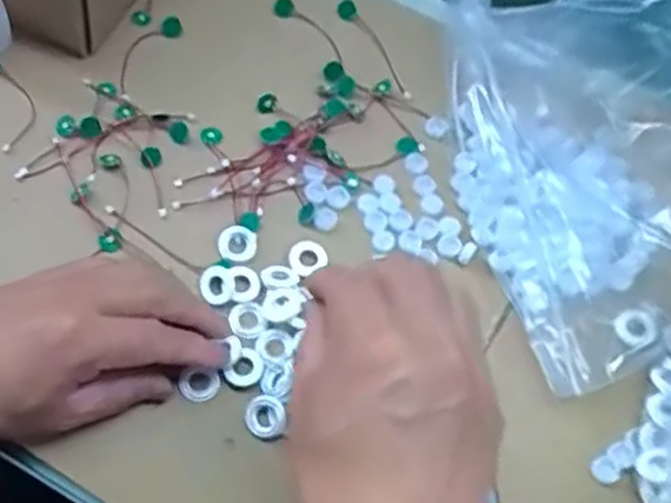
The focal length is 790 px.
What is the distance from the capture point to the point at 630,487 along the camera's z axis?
1.490 ft

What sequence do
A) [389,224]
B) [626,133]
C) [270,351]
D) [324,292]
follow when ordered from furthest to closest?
[626,133] > [389,224] > [270,351] > [324,292]

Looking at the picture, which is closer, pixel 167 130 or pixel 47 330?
pixel 47 330

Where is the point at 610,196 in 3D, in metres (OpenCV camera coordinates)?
(0.168, -0.034, 0.526)

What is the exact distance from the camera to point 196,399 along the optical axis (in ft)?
1.435

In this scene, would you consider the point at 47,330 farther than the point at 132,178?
No

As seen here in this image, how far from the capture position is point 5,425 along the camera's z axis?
37.5 cm

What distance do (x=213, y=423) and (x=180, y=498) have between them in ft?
0.146

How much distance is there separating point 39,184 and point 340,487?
0.308m

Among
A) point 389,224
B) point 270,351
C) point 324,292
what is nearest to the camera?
point 324,292

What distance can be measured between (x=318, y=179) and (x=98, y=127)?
147 mm

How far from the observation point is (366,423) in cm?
29.4

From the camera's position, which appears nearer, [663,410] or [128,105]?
[663,410]

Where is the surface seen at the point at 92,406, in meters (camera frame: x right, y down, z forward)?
(-0.129, 0.083, 0.404)

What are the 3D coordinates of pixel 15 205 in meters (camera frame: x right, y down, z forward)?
(-0.206, -0.030, 0.488)

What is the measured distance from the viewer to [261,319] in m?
0.463

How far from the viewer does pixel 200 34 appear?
2.101 feet

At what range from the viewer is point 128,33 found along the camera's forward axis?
0.535 metres

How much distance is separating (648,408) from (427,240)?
155mm

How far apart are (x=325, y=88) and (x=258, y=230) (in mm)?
124

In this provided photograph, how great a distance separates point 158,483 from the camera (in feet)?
1.361

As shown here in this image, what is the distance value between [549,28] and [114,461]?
394mm

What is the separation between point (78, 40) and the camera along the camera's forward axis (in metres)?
0.536
